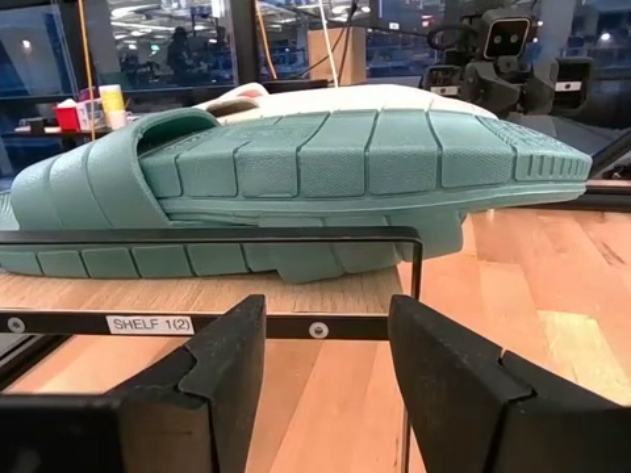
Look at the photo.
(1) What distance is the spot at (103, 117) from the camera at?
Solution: Approx. 2.175 metres.
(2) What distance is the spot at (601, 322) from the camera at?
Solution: Approx. 0.401 metres.
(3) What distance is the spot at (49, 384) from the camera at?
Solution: Approx. 0.339 metres.
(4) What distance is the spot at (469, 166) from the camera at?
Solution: Approx. 0.165 metres.
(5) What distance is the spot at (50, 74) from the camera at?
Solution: Approx. 3.233 metres.
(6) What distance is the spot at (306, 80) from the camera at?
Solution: Approx. 1.196 metres.
